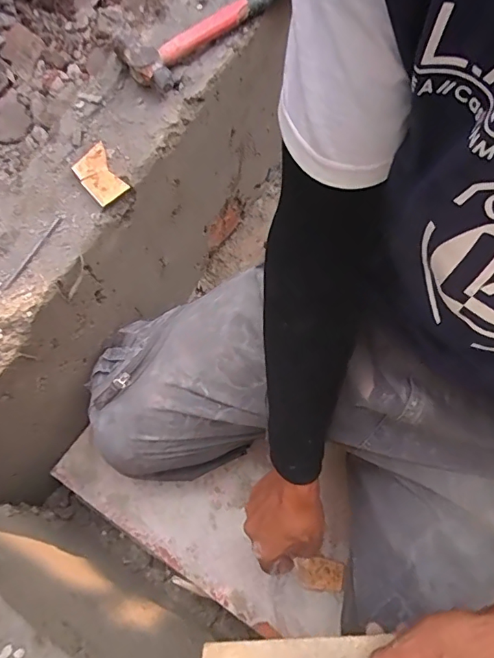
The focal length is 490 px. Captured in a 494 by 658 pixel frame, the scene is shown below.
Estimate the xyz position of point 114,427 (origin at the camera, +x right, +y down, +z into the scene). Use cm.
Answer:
(-14.4, 10.7, 53.6)

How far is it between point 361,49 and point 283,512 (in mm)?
402

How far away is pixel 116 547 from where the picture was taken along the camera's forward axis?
658 mm

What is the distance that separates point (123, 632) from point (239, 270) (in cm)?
51.6

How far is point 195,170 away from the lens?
2.019 feet

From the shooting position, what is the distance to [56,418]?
0.61 metres

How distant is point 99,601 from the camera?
0.50 m

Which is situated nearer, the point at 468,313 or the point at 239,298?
the point at 468,313

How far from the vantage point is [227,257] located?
0.80 m

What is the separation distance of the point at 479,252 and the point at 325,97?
12.6cm

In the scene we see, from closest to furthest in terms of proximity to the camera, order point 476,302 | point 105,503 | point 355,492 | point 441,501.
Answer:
point 476,302, point 441,501, point 355,492, point 105,503

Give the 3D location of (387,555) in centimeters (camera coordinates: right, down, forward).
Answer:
(14.3, 23.0, 49.6)

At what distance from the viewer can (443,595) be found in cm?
44.4

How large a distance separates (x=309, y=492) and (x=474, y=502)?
154 mm

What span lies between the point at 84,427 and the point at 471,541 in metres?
0.47

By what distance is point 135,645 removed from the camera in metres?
0.48

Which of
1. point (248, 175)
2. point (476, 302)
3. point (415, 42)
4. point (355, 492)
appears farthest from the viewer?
point (248, 175)

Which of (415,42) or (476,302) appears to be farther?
(476,302)

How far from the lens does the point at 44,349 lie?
51.9 cm

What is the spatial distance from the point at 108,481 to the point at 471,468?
0.43 meters

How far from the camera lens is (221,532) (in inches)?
24.42

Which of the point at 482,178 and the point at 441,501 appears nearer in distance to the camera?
the point at 482,178

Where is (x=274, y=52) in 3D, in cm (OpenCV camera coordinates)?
(3.7, -36.2, 62.9)
